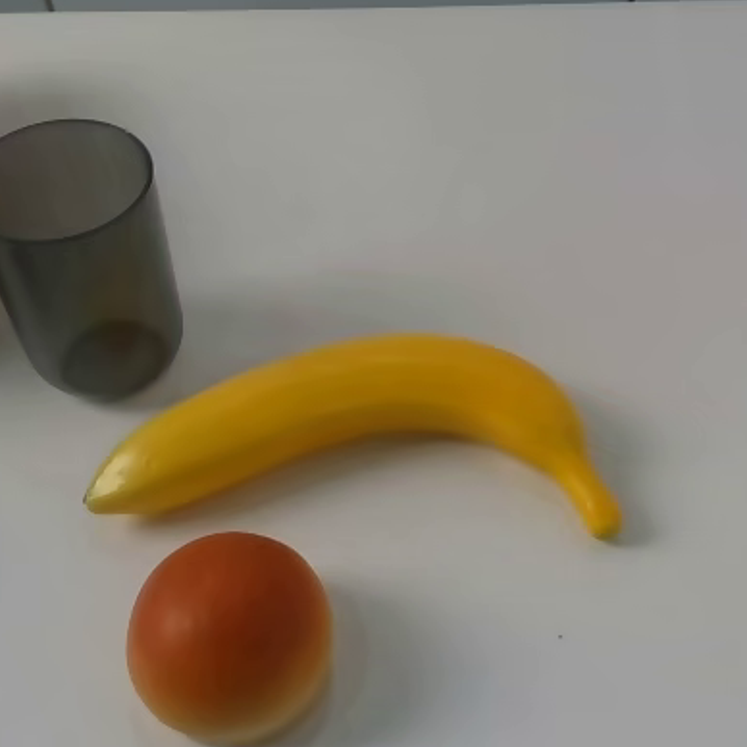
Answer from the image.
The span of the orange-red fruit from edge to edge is 6.4cm.
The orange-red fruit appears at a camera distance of 35.5cm.
